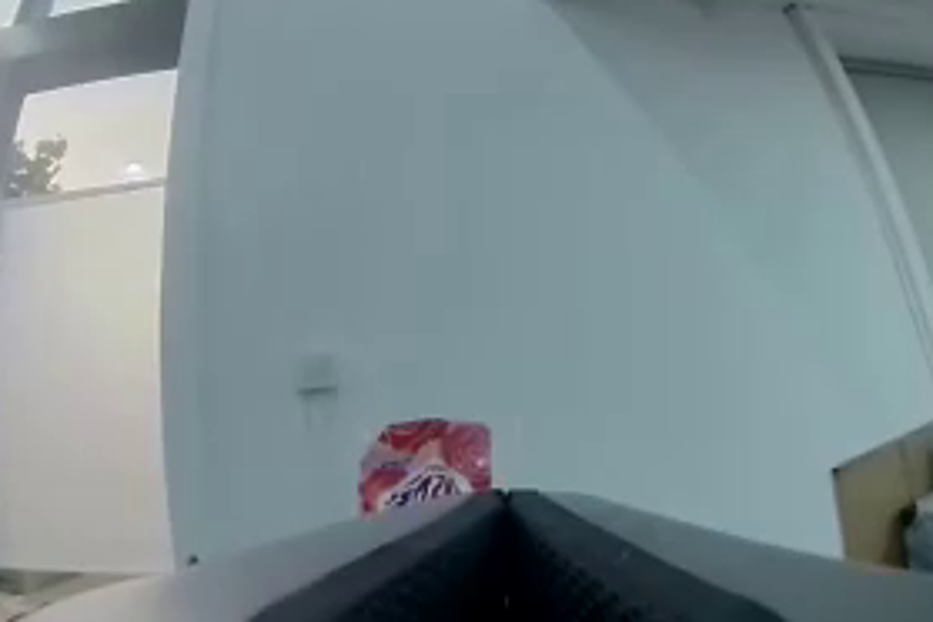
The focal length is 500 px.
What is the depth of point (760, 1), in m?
1.973
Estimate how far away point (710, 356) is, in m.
1.381
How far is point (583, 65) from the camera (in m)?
1.648
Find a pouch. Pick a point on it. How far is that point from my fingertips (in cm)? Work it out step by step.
Where the fingertips would meet: at (532, 486), depth ≈ 11.0 cm
Pouch: at (423, 473), depth ≈ 74.3 cm
Forward = object depth − fingertip depth = 74.3 − 11.0 = 63.3 cm
Right of the fingertips ≈ -12.4 cm
Down from the fingertips ≈ 28.6 cm
Straight-line distance = √(forward² + right² + down²) = √(63.3² + (-12.4)² + 28.6²) = 70.6 cm
